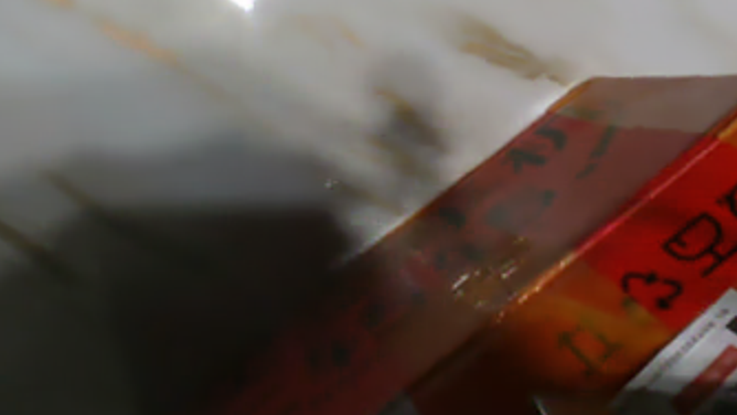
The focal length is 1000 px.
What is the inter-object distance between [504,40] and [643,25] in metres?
0.059

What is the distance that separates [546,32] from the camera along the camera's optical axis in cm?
38.7

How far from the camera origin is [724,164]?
243 millimetres

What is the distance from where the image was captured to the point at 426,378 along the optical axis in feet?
0.790

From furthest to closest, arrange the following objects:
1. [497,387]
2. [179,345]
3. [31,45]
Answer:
[179,345] → [31,45] → [497,387]

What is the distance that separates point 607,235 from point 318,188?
0.157 meters

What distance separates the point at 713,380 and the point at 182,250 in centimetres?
20.2

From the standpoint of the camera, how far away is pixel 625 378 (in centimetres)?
24.3

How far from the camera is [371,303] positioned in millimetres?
322

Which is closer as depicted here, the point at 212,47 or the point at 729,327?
the point at 729,327

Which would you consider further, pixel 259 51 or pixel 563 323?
pixel 259 51

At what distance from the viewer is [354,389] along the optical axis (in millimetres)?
264

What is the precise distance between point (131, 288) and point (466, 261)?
139mm

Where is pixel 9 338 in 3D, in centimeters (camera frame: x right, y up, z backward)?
(-12.8, -4.7, -36.4)

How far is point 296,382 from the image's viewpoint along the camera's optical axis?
0.989 ft

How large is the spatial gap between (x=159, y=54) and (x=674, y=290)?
205 millimetres

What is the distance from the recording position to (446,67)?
1.252ft

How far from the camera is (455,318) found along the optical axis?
25.8 cm

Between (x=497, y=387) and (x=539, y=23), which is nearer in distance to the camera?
(x=497, y=387)

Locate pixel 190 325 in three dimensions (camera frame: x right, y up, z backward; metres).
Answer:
(-0.066, -0.044, -0.377)

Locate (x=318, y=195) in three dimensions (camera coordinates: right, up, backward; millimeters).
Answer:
(-19, 5, -379)

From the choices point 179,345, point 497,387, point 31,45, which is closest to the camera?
point 497,387

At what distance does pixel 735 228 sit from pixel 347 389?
0.354ft
